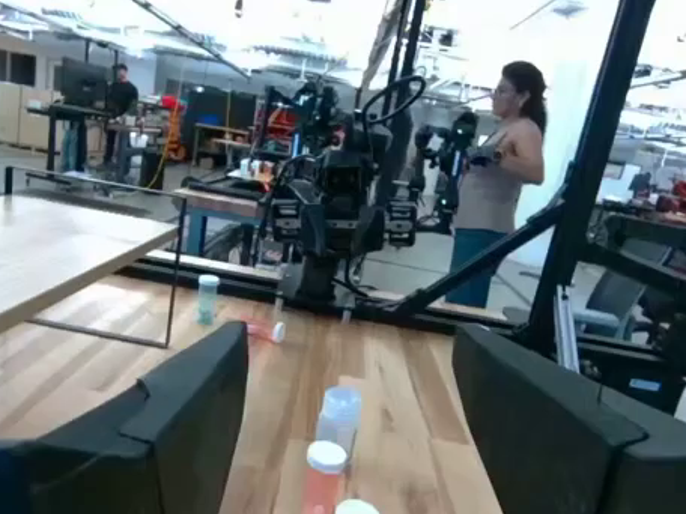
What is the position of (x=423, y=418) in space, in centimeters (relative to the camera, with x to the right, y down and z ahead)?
(8.3, 16.9, 51.2)

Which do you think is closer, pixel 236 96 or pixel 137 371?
pixel 137 371

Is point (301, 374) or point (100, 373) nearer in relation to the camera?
point (100, 373)

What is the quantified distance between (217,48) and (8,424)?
4.471m

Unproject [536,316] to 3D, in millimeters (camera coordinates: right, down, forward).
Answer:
(298, 92, 768)

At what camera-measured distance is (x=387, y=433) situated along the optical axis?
47.3 centimetres

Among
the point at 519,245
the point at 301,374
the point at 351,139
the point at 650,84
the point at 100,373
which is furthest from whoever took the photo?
the point at 650,84

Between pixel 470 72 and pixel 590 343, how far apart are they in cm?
412.3

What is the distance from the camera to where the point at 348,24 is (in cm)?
421.8

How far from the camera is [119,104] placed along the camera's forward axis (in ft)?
14.041

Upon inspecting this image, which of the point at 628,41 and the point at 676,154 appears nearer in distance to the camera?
the point at 628,41

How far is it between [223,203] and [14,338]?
1258 mm

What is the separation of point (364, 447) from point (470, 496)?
0.097 meters

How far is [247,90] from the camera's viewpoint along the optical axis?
4.397 metres

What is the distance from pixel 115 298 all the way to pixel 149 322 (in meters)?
0.095

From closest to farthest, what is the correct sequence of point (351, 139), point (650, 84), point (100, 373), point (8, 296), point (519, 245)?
point (8, 296), point (100, 373), point (351, 139), point (519, 245), point (650, 84)

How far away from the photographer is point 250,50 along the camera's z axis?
4299 millimetres

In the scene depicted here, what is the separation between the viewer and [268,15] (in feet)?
13.833

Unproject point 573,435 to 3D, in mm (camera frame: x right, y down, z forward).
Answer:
(32, 24, 68)

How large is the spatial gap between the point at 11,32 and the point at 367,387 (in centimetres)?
530.1

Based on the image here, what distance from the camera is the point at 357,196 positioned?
0.649 meters

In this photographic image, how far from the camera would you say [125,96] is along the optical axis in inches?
168.70

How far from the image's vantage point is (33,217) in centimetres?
44.7
